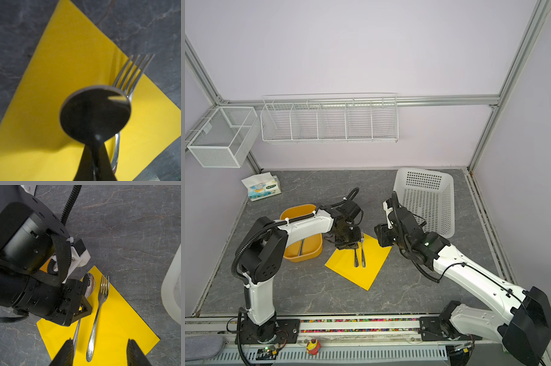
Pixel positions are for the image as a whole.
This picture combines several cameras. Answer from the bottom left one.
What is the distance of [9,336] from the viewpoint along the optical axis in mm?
367

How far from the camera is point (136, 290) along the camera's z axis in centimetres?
27.6

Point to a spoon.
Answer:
(90, 284)

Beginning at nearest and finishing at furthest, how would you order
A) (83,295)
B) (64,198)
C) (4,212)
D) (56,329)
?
(4,212) < (83,295) < (56,329) < (64,198)

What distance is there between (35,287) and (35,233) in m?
0.077

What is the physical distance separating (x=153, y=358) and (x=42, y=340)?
240 mm

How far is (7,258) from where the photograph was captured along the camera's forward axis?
13.1cm

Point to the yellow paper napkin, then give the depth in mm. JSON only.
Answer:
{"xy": [114, 333], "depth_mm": 266}

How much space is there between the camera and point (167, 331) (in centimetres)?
23.3

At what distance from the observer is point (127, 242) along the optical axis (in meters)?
0.321

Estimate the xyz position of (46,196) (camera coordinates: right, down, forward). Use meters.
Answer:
(-0.167, -0.284, 0.517)

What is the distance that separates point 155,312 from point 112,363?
12.1 centimetres

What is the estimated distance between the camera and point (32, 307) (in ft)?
0.607

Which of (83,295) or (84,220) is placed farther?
(84,220)

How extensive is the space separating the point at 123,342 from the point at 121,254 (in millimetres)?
177

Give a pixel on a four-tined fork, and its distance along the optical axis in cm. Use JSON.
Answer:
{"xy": [99, 304], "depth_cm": 29.4}

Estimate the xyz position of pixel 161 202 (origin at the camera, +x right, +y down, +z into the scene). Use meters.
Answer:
(0.180, -0.172, 0.318)

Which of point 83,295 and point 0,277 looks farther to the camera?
point 83,295

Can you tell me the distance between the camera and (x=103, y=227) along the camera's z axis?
36.3 cm

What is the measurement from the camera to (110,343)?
0.865 ft
